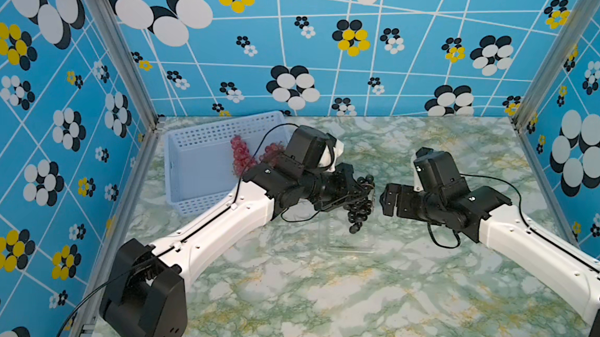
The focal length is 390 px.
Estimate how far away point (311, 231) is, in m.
0.98
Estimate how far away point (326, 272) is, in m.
0.92
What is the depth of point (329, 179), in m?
0.71
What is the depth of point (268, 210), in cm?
57.1
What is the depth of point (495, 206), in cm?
58.3
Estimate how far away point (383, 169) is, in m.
1.11
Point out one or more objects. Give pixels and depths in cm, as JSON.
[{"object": "red grape bunch", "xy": [238, 146], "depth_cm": 112.0}]
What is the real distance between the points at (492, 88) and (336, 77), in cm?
48.2
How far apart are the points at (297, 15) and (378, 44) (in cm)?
23.7
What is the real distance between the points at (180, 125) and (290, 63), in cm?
40.7
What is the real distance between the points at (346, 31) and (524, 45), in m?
0.49
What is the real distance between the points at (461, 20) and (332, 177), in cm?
60.6
